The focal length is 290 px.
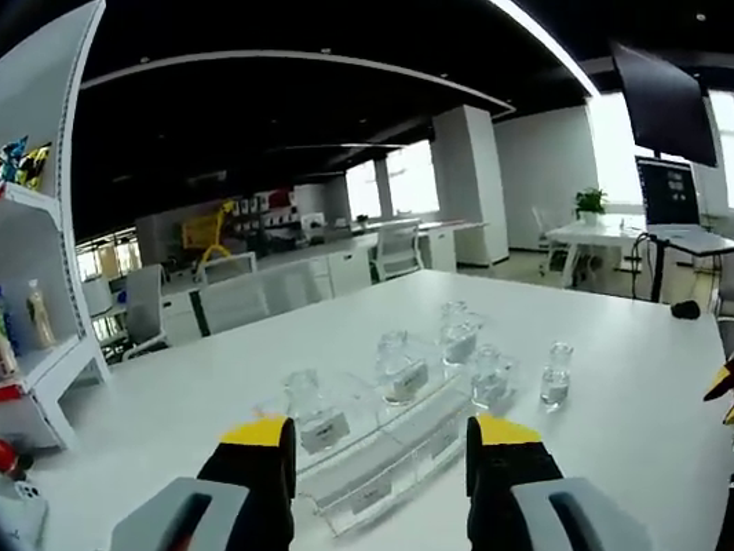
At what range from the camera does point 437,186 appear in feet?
14.80

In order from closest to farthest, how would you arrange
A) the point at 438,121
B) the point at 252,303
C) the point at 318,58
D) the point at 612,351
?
the point at 612,351, the point at 252,303, the point at 318,58, the point at 438,121

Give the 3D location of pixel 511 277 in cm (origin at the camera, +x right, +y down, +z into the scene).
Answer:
(181.8, 2.4, 335.0)

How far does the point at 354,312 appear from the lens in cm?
90.5

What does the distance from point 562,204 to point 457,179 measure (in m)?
1.82

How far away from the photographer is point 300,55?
2094 millimetres

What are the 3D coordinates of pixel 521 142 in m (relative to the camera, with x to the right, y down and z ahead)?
(2.647, -2.319, 4.153)

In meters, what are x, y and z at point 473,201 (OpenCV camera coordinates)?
(1.562, -1.095, 4.015)

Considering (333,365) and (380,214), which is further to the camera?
(380,214)

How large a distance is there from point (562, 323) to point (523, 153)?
478.7cm

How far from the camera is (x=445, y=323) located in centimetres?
39.5

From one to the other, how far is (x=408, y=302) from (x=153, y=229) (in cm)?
528.4

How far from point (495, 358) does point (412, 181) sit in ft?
16.84

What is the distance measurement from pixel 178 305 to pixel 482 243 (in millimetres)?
3829

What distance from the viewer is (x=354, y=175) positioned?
18.091 ft

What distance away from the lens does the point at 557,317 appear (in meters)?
0.60

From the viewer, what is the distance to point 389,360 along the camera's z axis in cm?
32.6

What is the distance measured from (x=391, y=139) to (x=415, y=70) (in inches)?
91.08

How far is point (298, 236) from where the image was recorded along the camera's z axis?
539.7 centimetres

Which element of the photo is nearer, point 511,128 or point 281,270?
point 281,270

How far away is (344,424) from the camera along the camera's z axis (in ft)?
0.89

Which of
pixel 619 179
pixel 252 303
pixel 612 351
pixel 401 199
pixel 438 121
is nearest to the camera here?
pixel 612 351

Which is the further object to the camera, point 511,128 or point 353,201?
point 353,201
